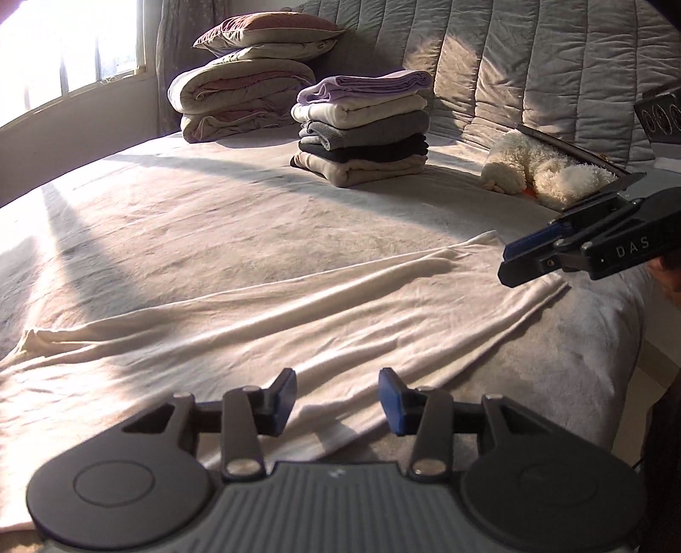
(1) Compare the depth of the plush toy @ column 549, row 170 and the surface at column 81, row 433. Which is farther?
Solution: plush toy @ column 549, row 170
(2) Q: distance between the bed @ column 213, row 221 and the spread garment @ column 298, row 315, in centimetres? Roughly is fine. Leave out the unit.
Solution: 22
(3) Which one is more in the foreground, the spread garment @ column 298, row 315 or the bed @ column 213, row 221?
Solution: spread garment
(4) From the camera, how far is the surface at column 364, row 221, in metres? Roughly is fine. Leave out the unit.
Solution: 0.36
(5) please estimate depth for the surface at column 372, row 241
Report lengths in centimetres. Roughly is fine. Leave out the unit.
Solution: 32
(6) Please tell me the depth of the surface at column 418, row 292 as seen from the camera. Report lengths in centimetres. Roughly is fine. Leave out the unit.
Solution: 25
